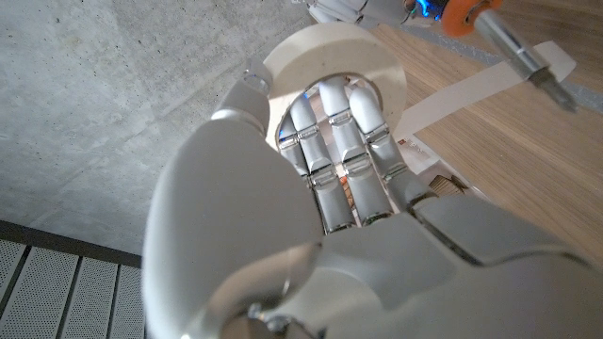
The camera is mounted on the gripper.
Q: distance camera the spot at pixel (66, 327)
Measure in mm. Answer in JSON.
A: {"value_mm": 949}
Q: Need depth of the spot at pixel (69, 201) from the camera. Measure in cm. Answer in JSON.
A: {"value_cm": 98.1}
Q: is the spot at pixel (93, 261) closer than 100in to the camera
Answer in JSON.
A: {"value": true}
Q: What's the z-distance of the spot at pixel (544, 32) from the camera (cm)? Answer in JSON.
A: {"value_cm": 24.1}
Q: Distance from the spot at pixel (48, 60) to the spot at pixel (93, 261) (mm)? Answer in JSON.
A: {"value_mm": 1001}
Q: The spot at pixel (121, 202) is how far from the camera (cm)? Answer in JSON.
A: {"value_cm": 109.5}
